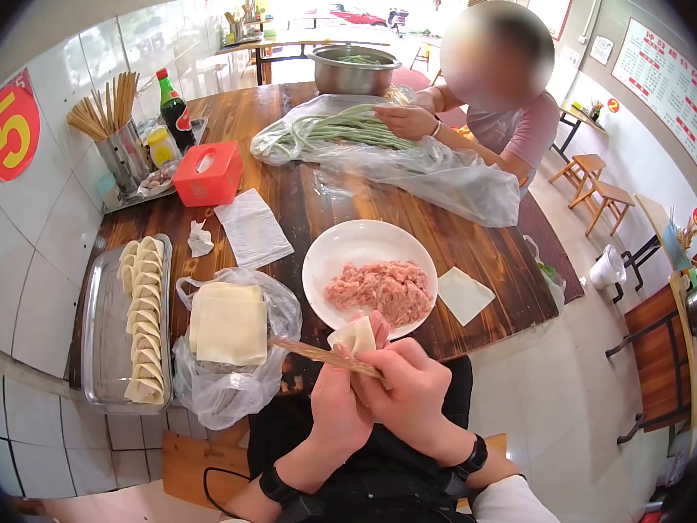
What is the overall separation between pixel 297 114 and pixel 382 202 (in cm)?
33.8

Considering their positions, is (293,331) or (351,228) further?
(351,228)

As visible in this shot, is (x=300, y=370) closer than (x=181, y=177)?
Yes

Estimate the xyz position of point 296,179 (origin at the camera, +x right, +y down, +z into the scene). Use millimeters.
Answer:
(-106, -169, 525)

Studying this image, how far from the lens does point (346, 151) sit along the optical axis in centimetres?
50.2

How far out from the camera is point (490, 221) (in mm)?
483

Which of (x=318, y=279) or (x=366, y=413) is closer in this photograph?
(x=366, y=413)

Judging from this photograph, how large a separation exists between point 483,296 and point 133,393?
0.569 m

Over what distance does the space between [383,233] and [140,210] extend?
0.526 metres

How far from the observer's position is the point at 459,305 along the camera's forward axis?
0.400 meters

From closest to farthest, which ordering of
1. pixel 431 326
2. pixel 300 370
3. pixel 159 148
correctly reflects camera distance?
pixel 300 370
pixel 431 326
pixel 159 148

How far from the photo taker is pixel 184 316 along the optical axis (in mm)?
353

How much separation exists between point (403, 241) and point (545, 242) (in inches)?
66.13

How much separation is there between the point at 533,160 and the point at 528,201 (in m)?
1.541

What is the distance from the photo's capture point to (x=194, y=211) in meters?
0.458

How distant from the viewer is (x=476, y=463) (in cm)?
24.1

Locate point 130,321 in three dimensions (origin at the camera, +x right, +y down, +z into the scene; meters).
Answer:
(-0.328, 0.090, 0.296)

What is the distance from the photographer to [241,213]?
1.500 ft

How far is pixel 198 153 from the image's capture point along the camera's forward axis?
44.4 centimetres

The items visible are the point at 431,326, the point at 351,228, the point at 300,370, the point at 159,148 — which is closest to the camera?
the point at 300,370

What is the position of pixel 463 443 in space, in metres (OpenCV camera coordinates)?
(0.141, 0.221, 0.247)

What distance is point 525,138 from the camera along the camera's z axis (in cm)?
51.1

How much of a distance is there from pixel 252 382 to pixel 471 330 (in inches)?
12.87
